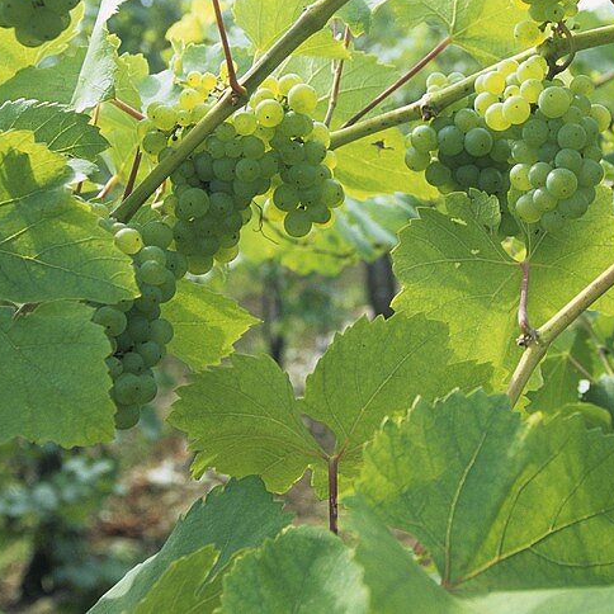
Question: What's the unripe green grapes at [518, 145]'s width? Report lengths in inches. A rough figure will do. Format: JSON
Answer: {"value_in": 3}

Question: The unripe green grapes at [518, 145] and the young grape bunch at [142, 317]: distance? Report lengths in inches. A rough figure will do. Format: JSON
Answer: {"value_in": 7}

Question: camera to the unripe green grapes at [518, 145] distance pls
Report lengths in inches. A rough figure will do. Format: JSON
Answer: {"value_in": 29}

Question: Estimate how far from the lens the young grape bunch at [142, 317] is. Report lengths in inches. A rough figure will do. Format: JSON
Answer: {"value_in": 27}

